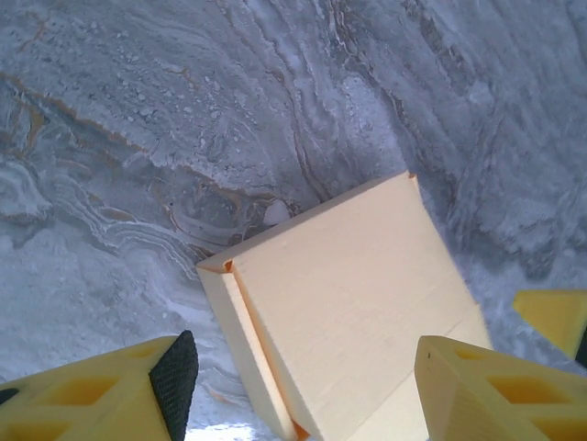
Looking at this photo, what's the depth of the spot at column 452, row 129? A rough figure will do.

I'd estimate 0.35 m.

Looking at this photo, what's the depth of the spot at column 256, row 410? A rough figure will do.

I'd estimate 0.21 m.

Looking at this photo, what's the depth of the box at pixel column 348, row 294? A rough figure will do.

I'd estimate 0.19 m.

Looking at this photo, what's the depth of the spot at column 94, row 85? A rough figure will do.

I'd estimate 0.17 m.

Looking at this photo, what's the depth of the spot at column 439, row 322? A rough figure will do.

I'd estimate 0.22 m.

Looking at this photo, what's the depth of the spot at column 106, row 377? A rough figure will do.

I'd estimate 0.07 m.

